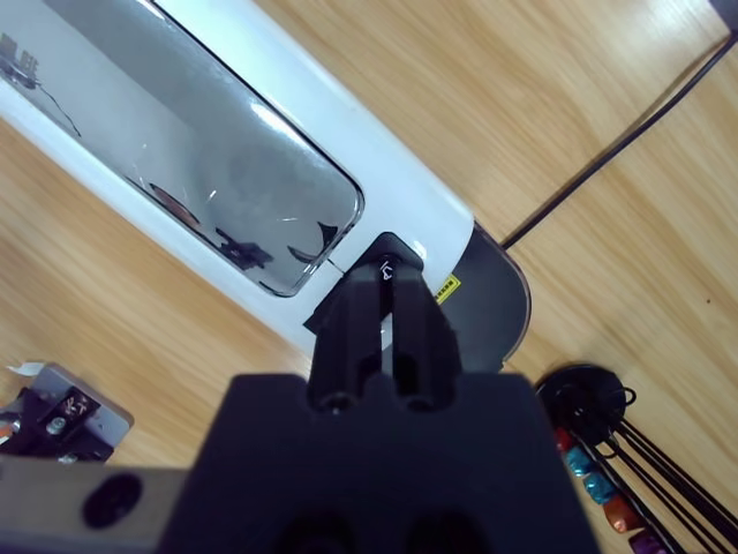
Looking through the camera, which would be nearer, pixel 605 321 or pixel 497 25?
pixel 497 25

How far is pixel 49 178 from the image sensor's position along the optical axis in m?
0.314

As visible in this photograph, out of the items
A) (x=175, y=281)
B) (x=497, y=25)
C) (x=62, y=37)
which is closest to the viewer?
(x=62, y=37)

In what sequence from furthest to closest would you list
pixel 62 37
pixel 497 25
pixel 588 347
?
pixel 588 347 > pixel 497 25 > pixel 62 37

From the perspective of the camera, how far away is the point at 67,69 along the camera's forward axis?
0.105 meters

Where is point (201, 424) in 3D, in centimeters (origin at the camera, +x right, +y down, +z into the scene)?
(-19.9, 14.8, 38.4)

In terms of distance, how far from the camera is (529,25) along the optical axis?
0.293 metres

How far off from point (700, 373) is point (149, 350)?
61.3 centimetres

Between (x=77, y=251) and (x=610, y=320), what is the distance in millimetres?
549

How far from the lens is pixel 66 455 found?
346mm

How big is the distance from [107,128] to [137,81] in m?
0.018

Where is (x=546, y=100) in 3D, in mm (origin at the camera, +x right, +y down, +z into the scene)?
(152, -174, 309)

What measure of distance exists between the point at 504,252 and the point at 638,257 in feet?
0.874

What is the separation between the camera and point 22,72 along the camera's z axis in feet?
0.343

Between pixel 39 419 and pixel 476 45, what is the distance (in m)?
0.551

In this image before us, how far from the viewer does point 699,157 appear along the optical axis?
0.324 metres

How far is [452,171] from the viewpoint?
323 mm

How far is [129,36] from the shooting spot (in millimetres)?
104

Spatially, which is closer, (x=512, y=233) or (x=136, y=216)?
(x=136, y=216)

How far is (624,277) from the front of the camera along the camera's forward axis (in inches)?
13.92

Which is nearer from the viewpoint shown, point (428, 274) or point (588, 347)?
point (428, 274)

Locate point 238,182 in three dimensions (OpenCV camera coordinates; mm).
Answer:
(-47, -37, 115)

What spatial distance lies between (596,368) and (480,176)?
243 millimetres
